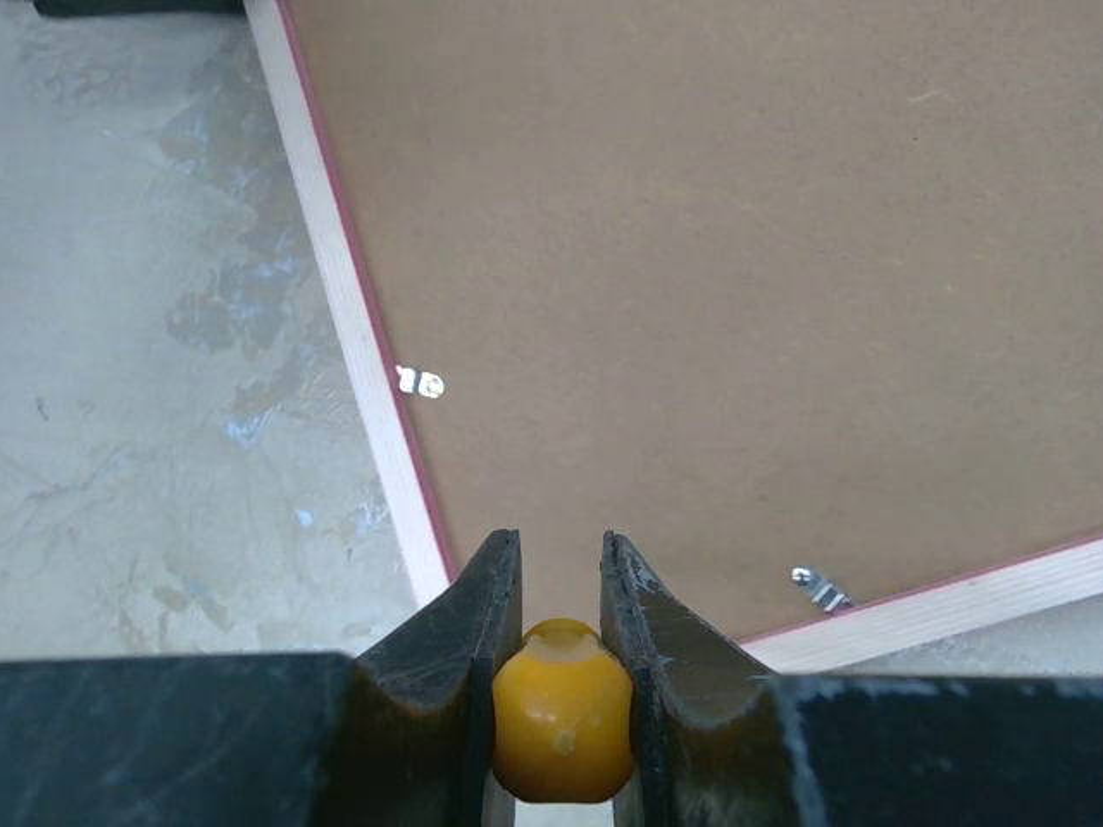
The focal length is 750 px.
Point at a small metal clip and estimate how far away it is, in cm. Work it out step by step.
Position in the image: (822, 590)
Endpoints: (794, 567), (841, 608)
Span in pixels = sqrt((841 - 794)^2 + (608 - 567)^2) = 62 px
Physical span: about 1.9 cm
Distance from the camera = focal length * physical span / span in pixels = 750 * 1.9 / 62 = 23.0 cm
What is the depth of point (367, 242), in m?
0.282
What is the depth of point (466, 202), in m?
0.271
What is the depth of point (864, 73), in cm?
23.4
